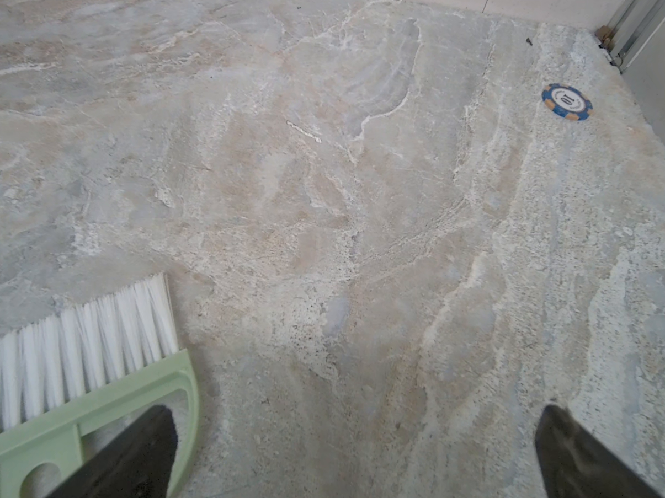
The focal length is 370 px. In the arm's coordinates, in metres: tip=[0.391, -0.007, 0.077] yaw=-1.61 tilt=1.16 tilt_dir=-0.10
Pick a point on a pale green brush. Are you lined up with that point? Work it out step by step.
Pale green brush: at (86, 366)
Where the gripper would land if it went straight down: (320, 470)
Gap right in the image ≈ -0.096 m
Gap up in the image ≈ 0.033 m
Image right, in the arm's axes = (cos(yaw), sin(yaw)) = (cos(-1.61), sin(-1.61)) = (-0.039, -0.999)
Image up, in the arm's axes = (-sin(yaw), cos(yaw)) = (0.999, -0.039)
Move = gap right × image right + gap up × image up = -0.096 × (-0.039, -0.999) + 0.033 × (0.999, -0.039) = (0.037, 0.095) m
Goal = tip + move = (0.391, -0.007) + (0.037, 0.095) = (0.428, 0.088) m
Length of the move = √(0.037² + 0.095²) = 0.102 m
Lined up (within 0.02 m)? 0.102 ≥ 0.02, so no
